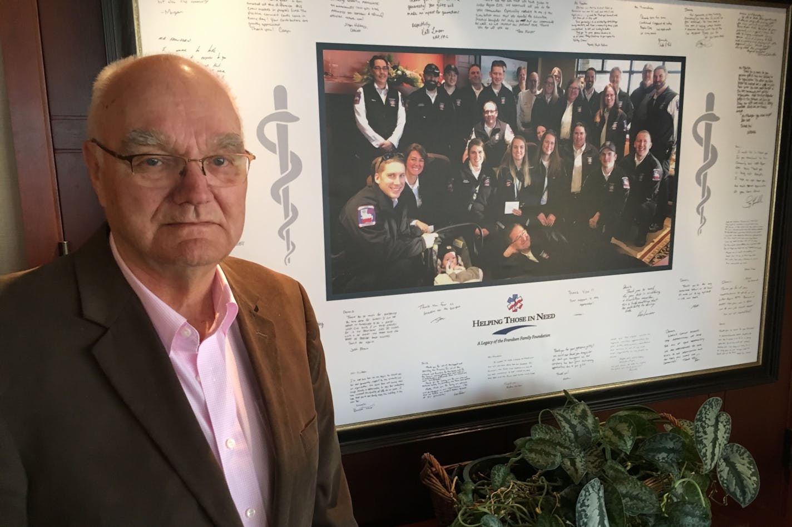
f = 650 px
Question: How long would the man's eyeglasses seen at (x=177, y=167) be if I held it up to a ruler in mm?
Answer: around 155 millimetres

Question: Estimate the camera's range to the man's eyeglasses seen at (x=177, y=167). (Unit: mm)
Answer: around 631 millimetres

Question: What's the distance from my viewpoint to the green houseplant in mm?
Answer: around 802 millimetres

